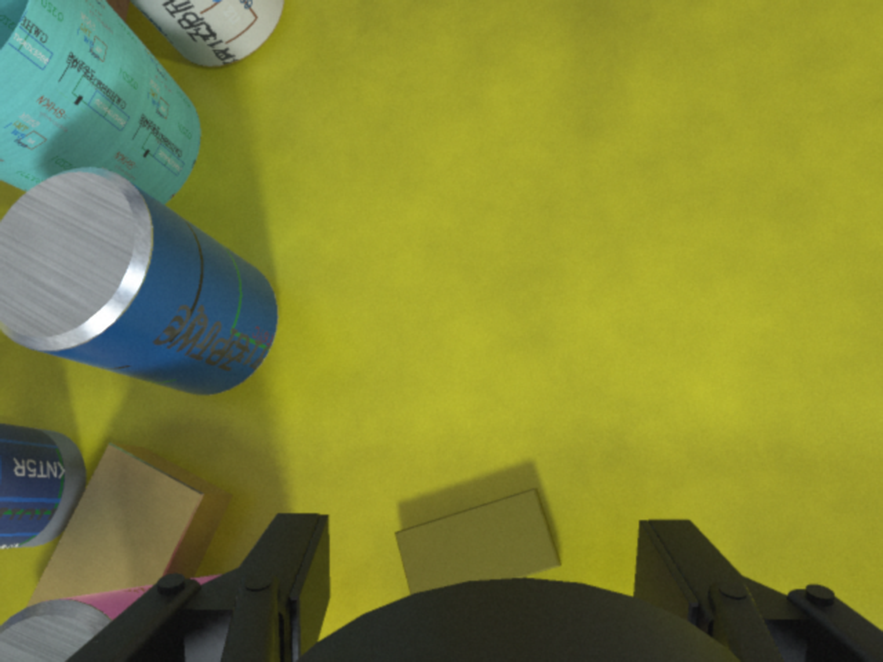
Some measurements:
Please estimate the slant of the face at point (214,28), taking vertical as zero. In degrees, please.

0

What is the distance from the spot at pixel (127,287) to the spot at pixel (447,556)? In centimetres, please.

17

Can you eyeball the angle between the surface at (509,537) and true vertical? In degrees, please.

90

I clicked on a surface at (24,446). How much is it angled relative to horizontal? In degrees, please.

90

